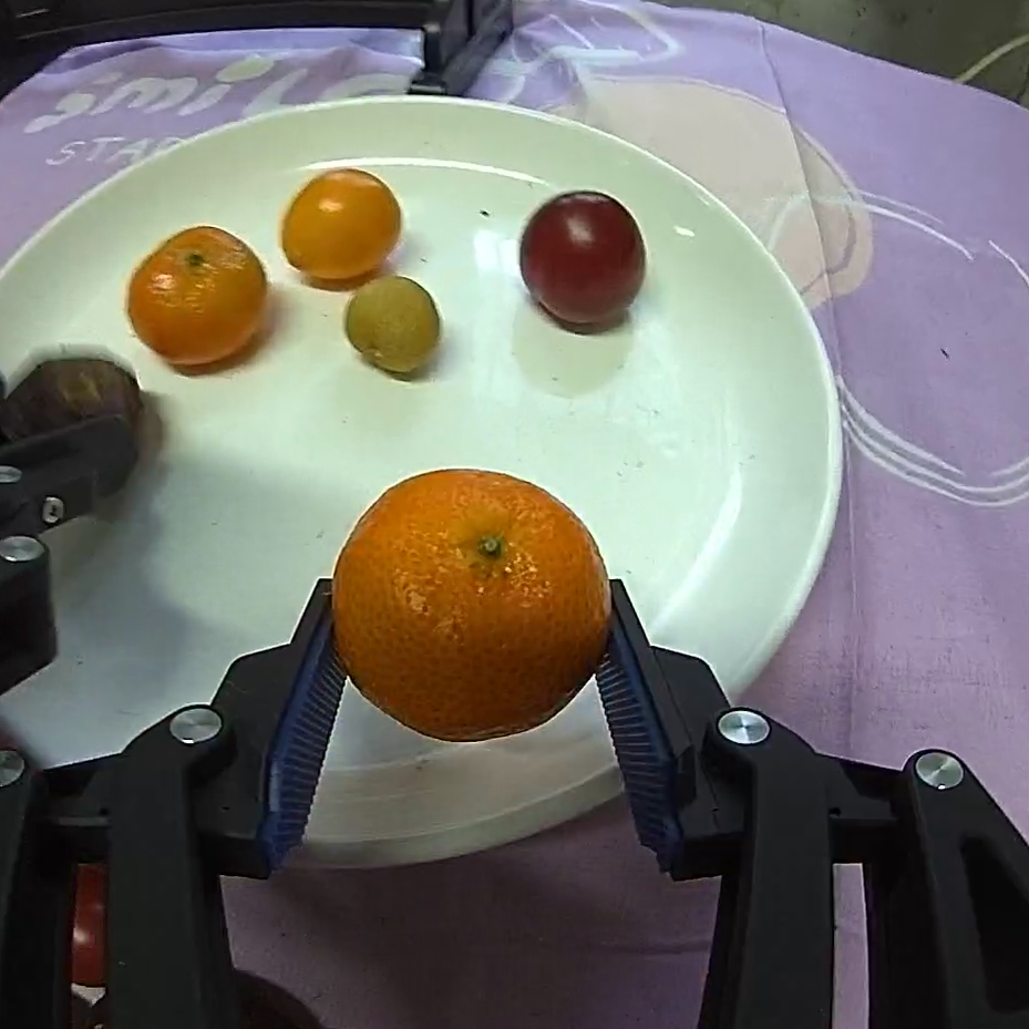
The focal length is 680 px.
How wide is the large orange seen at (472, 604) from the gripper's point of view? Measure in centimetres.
4.2

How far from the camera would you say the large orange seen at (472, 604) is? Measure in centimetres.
9.1

